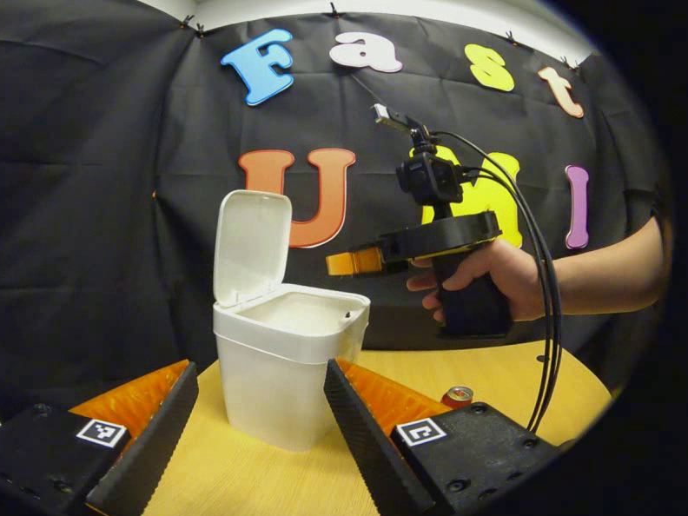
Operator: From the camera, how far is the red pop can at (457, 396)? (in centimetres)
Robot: 45.7 centimetres
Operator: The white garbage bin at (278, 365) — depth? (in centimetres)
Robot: 32.0 centimetres
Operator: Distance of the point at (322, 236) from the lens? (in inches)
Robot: 27.8 inches
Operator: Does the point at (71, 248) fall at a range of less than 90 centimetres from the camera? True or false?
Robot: True
